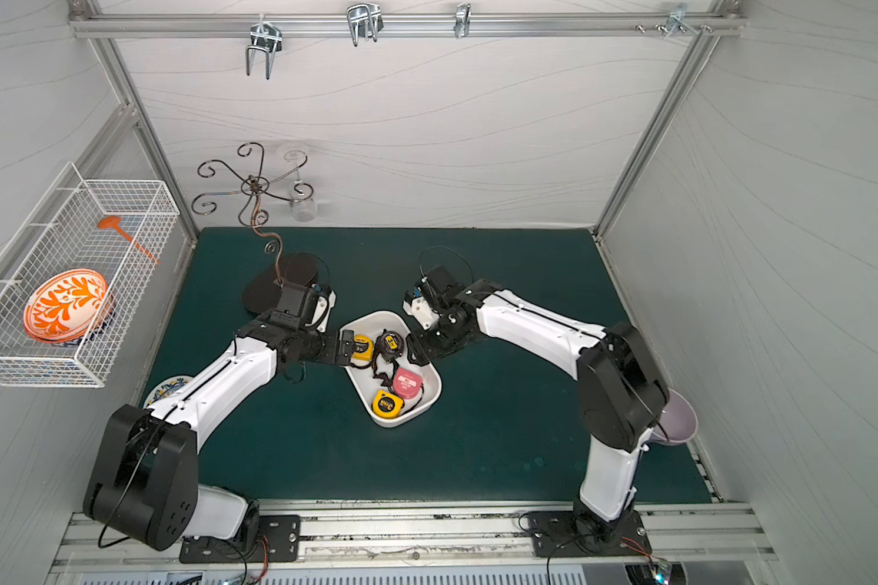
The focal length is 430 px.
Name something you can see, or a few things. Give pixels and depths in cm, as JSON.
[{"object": "metal hook", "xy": [365, 20], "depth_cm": 78.2}, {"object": "metal hook", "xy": [266, 36], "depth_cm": 79.6}, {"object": "white wire basket", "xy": [61, 301], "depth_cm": 64.6}, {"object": "orange spatula", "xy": [112, 223], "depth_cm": 79.5}, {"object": "glass cup", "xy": [303, 207], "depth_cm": 102.7}, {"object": "metal bracket", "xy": [678, 19], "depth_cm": 78.0}]
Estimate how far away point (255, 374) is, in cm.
57.3
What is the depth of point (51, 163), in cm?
73.7
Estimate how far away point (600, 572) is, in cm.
72.4
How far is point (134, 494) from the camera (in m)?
0.436
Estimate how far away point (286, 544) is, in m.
0.737
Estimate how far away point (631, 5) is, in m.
0.828
